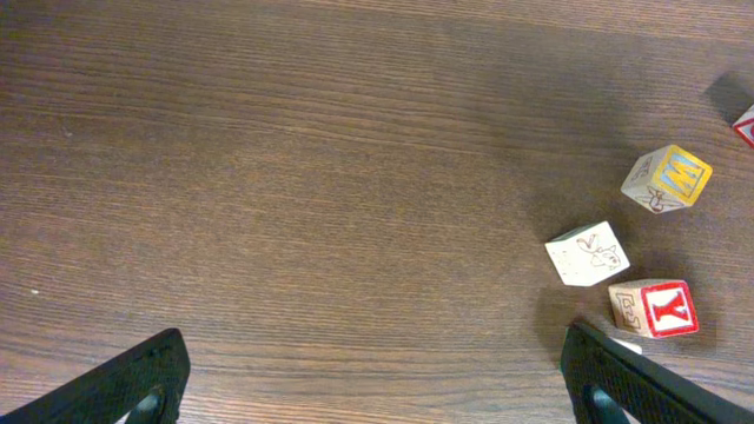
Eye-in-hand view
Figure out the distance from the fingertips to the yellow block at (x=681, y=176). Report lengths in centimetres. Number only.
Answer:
24.7
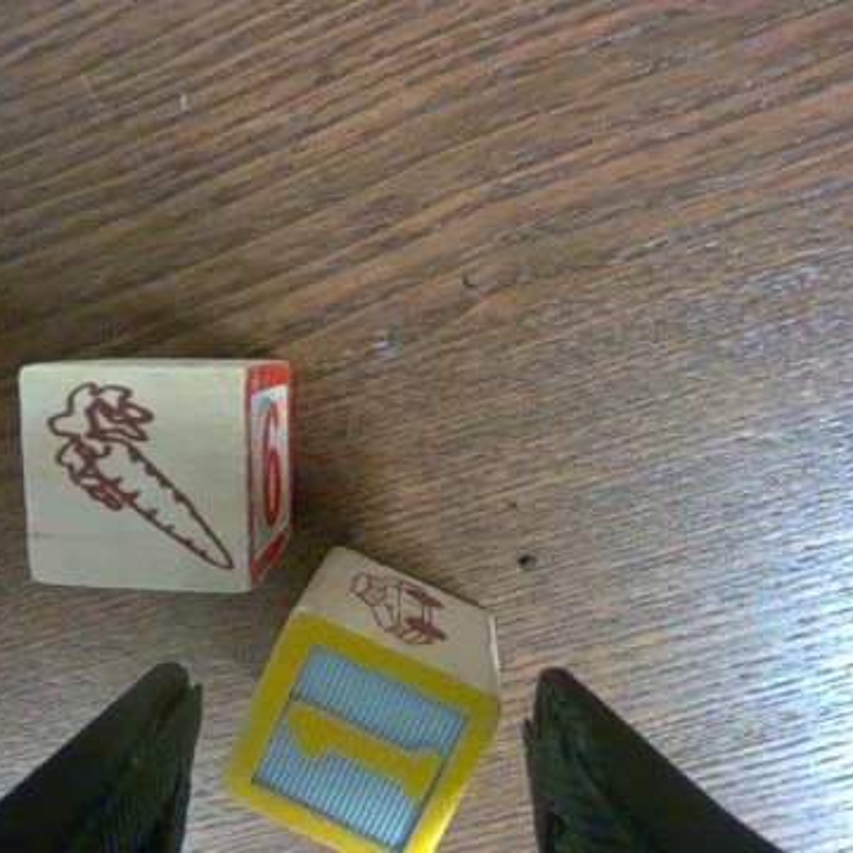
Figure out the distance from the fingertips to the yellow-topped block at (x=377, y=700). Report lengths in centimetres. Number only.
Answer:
0.6
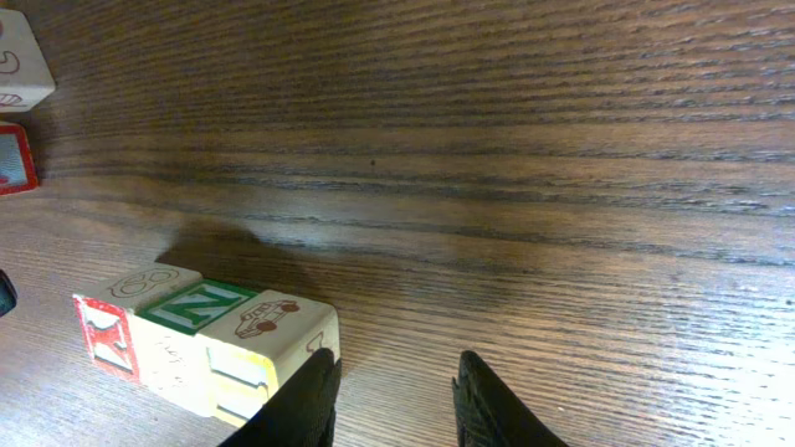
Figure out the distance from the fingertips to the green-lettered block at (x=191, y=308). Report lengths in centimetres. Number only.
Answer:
7.6
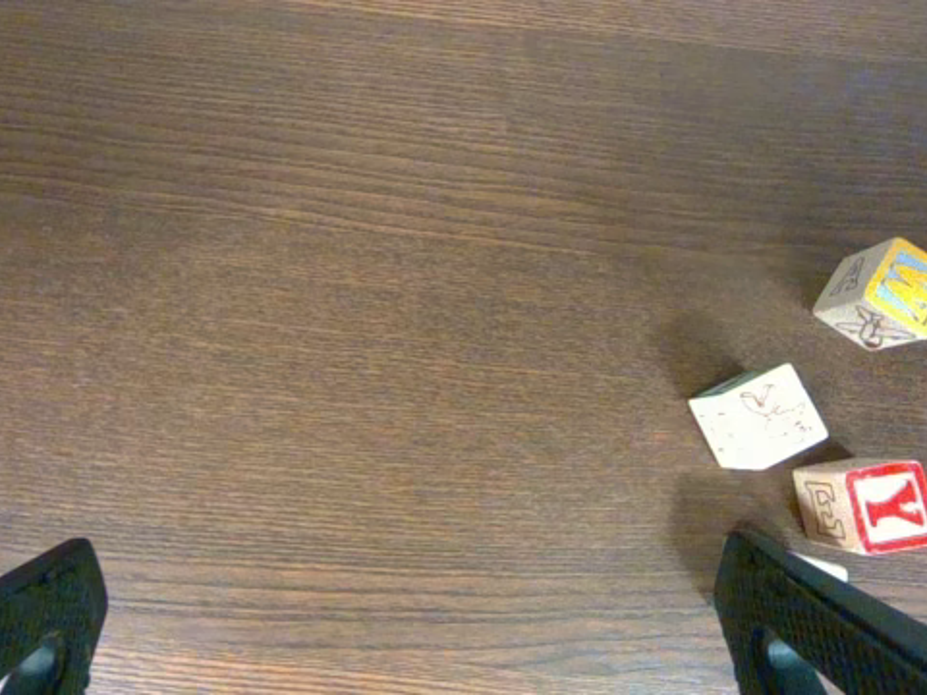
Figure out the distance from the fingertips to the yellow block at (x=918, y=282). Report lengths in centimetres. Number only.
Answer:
25.0
